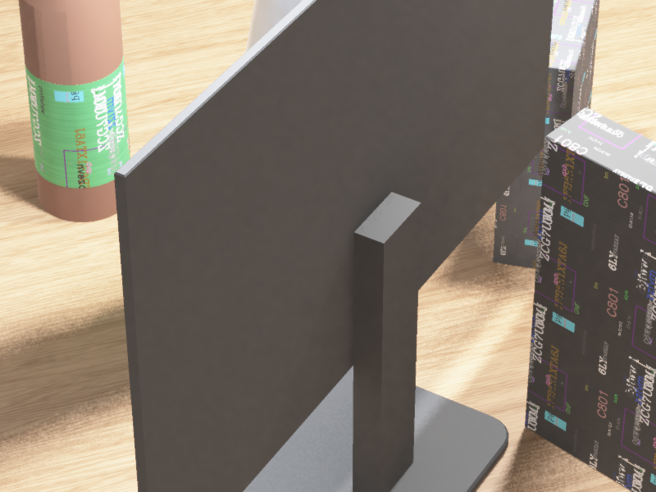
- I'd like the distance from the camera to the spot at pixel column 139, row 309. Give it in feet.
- 4.9ft
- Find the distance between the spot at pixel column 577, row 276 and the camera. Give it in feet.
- 6.0ft
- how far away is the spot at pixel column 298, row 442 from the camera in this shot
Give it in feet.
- 6.4ft
